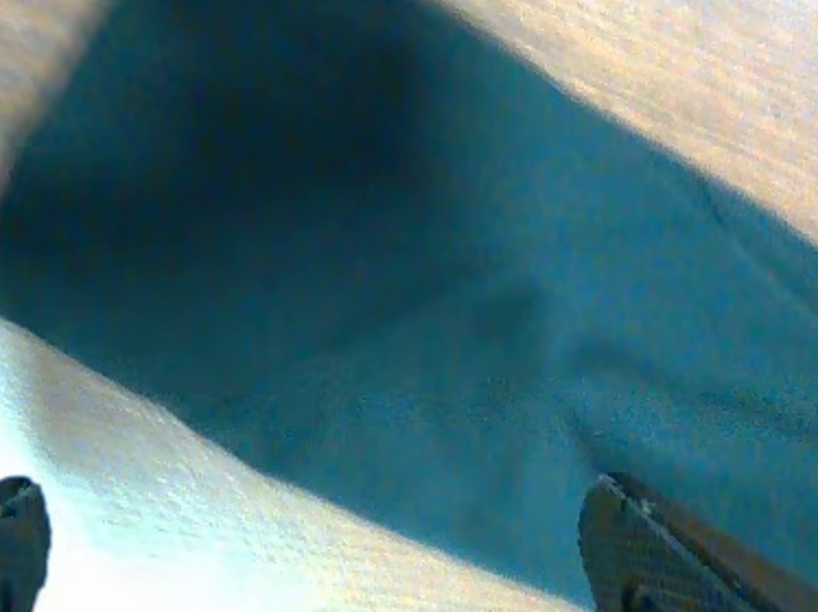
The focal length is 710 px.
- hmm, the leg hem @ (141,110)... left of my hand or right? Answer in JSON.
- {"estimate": "left"}
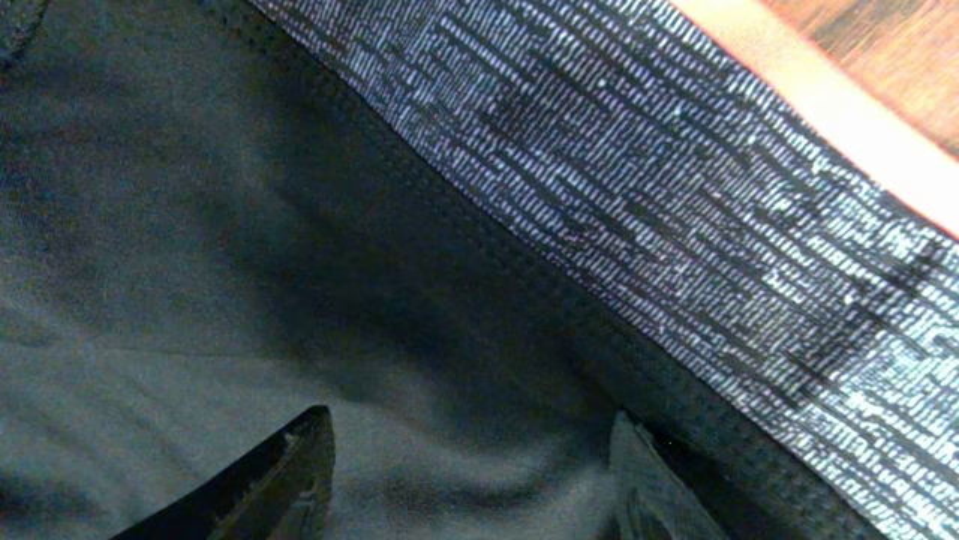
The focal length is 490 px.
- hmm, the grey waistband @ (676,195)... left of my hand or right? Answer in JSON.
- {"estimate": "right"}
